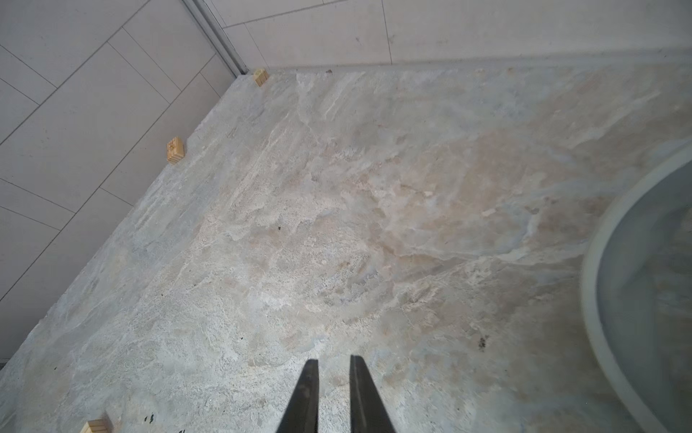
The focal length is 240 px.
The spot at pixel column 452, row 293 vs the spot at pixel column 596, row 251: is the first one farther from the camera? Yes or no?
yes

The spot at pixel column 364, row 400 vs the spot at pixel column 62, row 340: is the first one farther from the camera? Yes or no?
no

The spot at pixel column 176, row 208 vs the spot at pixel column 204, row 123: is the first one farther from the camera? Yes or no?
no

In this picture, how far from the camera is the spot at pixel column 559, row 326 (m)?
0.161 m

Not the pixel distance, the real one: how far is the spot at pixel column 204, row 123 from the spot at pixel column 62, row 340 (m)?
0.423 m

